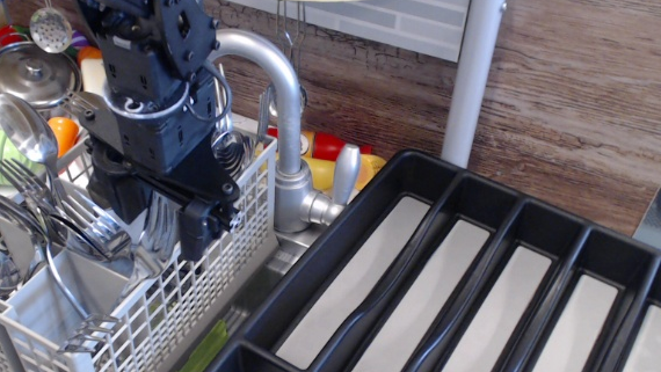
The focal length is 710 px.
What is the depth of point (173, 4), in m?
0.283
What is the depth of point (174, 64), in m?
0.304
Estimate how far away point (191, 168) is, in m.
0.363
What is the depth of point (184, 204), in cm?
37.2
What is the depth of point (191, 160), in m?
0.366
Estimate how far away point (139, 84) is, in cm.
31.6
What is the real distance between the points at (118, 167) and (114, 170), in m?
0.004
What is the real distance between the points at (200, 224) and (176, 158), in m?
0.036
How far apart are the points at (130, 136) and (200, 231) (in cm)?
6.1
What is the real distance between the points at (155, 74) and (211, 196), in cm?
7.1
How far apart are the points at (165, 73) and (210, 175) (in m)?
0.063
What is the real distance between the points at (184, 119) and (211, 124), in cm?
2.8
